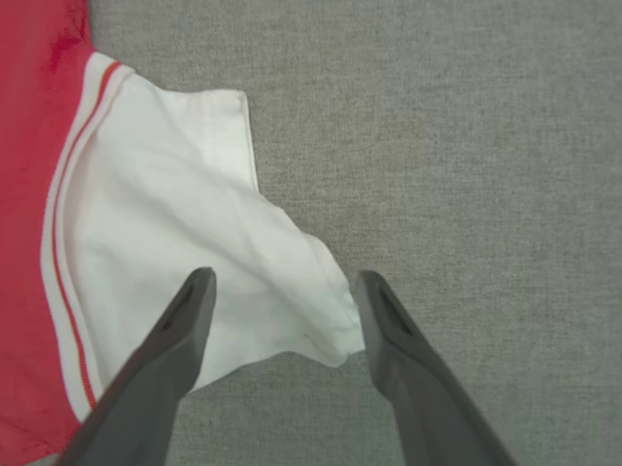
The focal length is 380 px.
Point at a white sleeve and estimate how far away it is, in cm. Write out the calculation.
Pixel: (169, 212)
Endpoints: (70, 270), (275, 206)
Size in pixels = sqrt((275 - 70)^2 + (270 - 206)^2) = 215 px
Physical size ≈ 8.5 cm
Depth = focal length * physical size / size in pixels = 380 * 8.5 / 215 = 15.0 cm
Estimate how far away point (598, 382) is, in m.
0.144
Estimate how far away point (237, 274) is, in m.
0.144
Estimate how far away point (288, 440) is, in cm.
15.3
